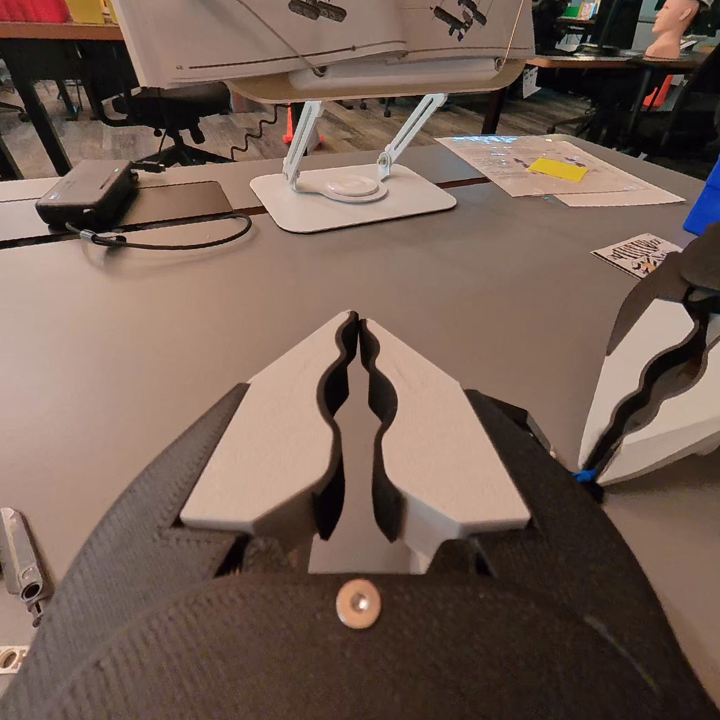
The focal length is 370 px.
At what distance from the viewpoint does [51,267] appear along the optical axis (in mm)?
316

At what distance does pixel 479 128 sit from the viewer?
11.372 ft

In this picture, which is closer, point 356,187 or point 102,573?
point 102,573

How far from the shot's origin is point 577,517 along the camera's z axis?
0.066 meters

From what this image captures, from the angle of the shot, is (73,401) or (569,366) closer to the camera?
(73,401)

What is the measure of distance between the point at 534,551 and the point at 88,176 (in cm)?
52.3

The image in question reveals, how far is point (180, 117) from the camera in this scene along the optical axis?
184.8cm

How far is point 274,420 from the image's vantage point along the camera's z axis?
0.280 feet

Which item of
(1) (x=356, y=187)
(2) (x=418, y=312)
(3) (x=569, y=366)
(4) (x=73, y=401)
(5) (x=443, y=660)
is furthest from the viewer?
(1) (x=356, y=187)

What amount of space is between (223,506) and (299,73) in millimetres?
313

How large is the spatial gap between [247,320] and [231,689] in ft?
0.836

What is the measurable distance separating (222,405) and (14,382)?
0.223 m

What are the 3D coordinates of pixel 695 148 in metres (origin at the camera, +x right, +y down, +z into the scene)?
(1.837, -1.158, 1.961)

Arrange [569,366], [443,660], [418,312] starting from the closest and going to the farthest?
[443,660] → [569,366] → [418,312]

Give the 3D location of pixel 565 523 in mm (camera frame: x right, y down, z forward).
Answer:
(36, 28, 65)

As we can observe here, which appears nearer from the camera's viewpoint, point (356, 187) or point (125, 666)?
point (125, 666)

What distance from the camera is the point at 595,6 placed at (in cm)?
395.1

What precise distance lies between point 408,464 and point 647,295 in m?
0.207

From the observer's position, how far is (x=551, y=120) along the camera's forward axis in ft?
12.314

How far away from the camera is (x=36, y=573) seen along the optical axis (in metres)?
0.152

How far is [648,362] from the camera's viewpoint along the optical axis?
18.6cm

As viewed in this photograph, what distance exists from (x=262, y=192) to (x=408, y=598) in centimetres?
46.9

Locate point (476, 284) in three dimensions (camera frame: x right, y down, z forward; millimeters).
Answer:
(105, -69, 329)
